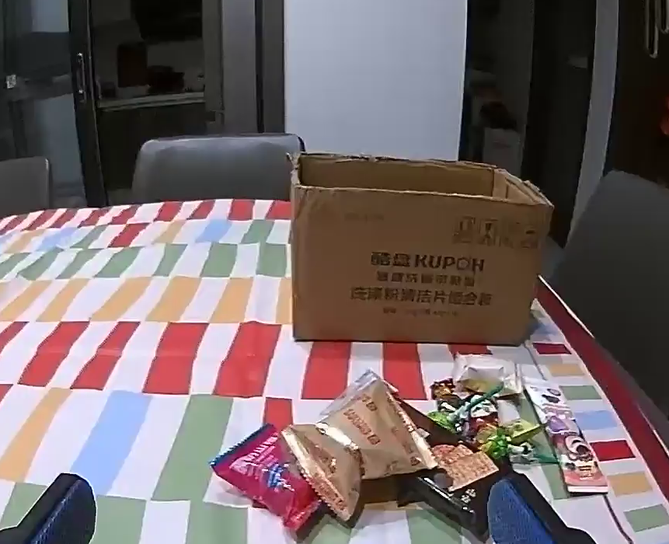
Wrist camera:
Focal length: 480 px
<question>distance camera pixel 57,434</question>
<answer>31.1 cm</answer>
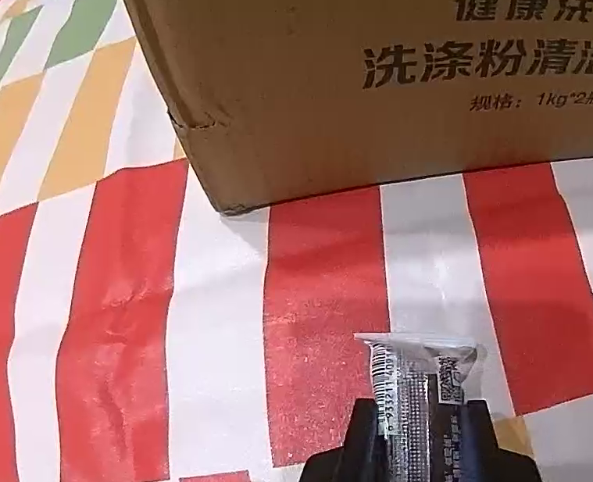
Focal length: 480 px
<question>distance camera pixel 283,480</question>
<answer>11.8 cm</answer>
